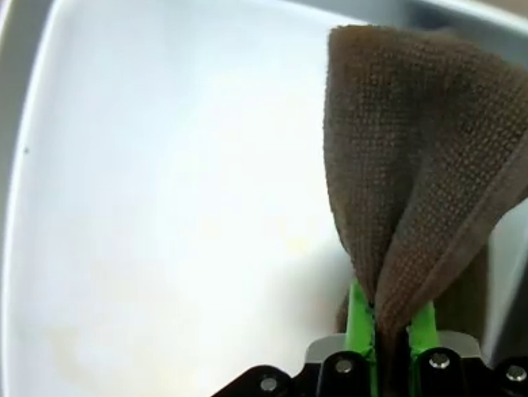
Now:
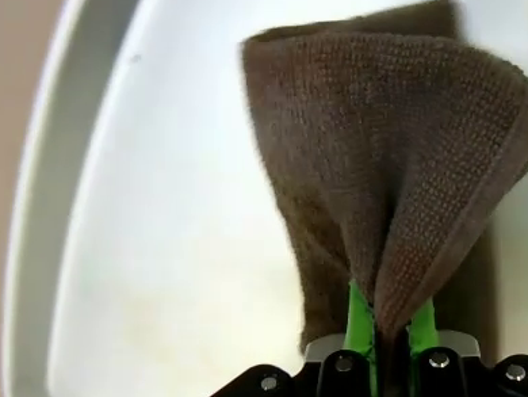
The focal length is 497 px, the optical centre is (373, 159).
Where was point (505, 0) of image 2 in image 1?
[253, 61]
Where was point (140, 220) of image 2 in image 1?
[46, 269]
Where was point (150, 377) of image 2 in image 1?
out of view
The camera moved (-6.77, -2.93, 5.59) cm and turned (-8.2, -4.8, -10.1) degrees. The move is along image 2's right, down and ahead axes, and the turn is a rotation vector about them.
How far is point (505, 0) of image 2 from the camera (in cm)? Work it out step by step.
In image 1: (253, 61)
Lens distortion: too large to triangulate
Depth ≈ 15.3 cm
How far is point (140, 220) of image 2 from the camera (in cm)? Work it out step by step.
In image 1: (46, 269)
Lens distortion: too large to triangulate
Depth ≈ 18.8 cm
